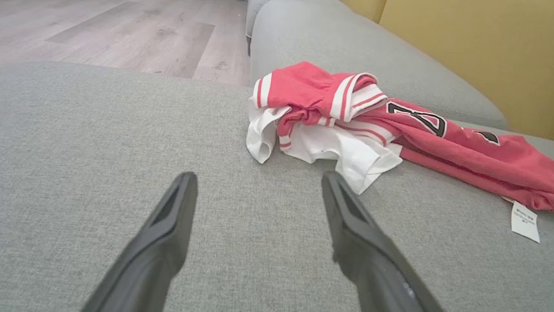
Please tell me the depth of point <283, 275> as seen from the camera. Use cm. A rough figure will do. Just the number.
20

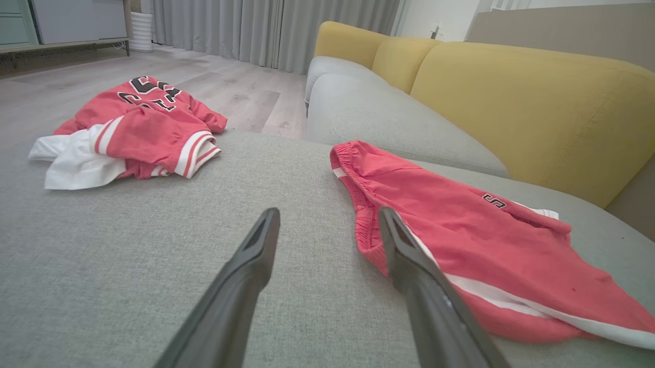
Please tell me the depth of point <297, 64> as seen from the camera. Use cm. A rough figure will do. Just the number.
346

